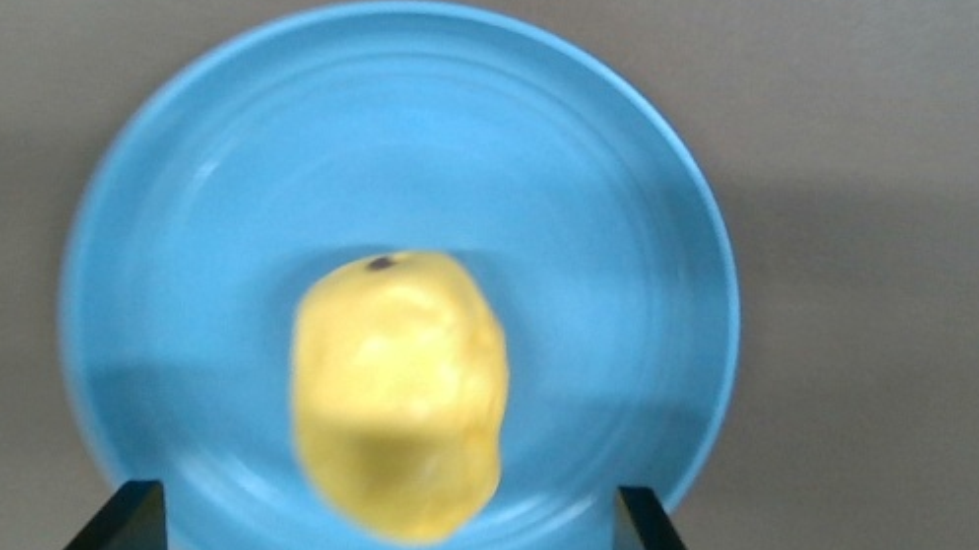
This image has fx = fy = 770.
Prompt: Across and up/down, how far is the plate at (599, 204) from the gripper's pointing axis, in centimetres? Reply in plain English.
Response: To line the gripper up with the plate at (599, 204) in its own frame, it should move 5.9 cm right and 5.8 cm up.

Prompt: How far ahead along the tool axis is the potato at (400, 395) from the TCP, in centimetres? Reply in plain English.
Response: Ignoring sideways offset, the potato at (400, 395) is ahead of the fingertips along the approach axis by 3.6 cm.

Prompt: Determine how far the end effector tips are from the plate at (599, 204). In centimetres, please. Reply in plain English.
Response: The distance separating the plate at (599, 204) from the fingertips is 11.4 cm.

